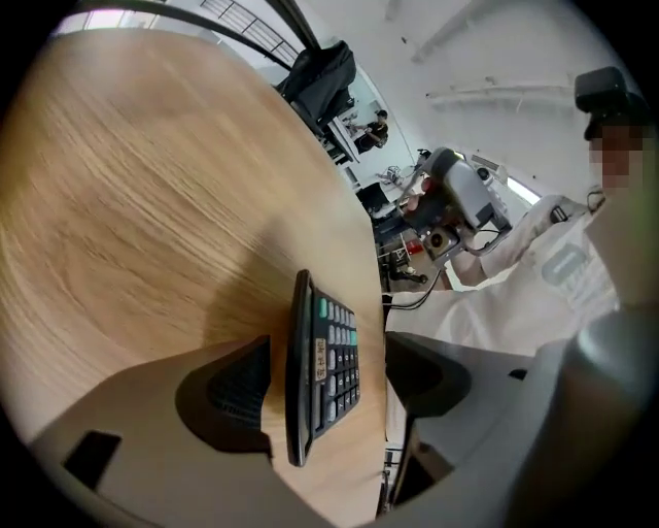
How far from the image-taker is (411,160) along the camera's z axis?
157.43 inches

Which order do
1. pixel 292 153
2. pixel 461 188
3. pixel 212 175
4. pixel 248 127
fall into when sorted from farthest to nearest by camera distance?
pixel 292 153
pixel 248 127
pixel 212 175
pixel 461 188

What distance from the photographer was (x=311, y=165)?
13.40 inches

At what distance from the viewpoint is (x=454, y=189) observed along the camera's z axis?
9.7 centimetres

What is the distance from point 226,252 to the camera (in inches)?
4.56

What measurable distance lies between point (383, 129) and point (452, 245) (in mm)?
4052

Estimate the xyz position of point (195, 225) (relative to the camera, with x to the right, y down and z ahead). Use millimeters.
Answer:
(-102, -28, 97)

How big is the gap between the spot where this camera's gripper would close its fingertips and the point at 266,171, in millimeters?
217

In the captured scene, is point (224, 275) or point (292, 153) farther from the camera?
point (292, 153)

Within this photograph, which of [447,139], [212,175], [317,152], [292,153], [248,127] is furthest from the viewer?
[447,139]

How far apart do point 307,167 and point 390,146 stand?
529.9 centimetres

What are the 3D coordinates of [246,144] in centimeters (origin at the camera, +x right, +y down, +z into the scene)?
(-11.0, -15.8, 16.7)

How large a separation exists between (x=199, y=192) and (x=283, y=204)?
0.373 ft

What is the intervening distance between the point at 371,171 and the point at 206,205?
17.219 feet

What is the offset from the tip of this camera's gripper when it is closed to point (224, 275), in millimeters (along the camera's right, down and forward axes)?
(-89, -42, 0)

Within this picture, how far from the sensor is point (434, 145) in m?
3.647

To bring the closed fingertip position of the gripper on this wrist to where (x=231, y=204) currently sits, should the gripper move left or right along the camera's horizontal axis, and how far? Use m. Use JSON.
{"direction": "left", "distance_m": 0.101}

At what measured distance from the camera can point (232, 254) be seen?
121mm

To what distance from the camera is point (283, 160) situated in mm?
239

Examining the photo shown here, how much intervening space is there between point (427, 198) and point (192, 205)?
23.0cm

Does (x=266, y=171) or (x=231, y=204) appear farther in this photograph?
(x=266, y=171)

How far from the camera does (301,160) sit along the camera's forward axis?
0.989 ft

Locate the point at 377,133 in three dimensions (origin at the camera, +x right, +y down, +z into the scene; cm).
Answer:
(109.2, -285.0, 279.8)

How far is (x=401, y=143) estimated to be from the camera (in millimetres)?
3857

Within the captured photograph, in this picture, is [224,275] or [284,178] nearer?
[224,275]

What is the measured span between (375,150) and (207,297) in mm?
5486
